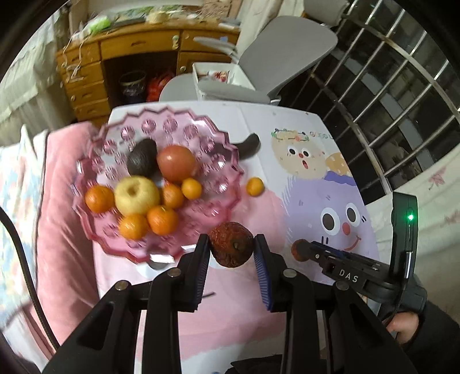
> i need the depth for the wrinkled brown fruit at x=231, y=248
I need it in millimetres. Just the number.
106
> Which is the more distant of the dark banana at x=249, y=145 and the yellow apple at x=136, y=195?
dark banana
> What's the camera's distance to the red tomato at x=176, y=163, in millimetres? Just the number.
262
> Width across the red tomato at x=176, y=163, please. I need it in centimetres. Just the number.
5.9
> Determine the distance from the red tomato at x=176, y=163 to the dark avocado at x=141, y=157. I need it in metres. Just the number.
0.062
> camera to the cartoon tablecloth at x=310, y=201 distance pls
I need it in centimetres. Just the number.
37.2
